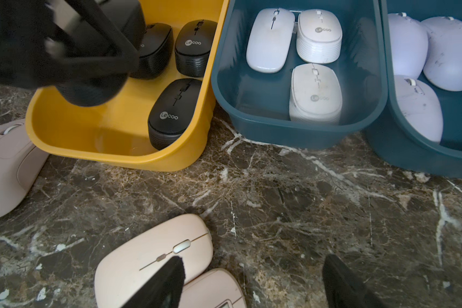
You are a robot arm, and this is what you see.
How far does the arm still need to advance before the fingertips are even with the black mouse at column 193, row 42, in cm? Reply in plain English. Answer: In the pointing direction, the distance still to close between the jaws and the black mouse at column 193, row 42 is 21.2 cm.
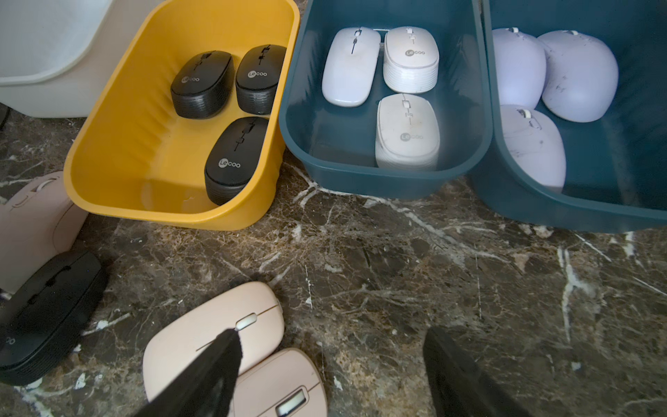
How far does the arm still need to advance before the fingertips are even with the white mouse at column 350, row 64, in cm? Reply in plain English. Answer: In the pointing direction, the distance still to close between the jaws and the white mouse at column 350, row 64 is 23.2 cm.
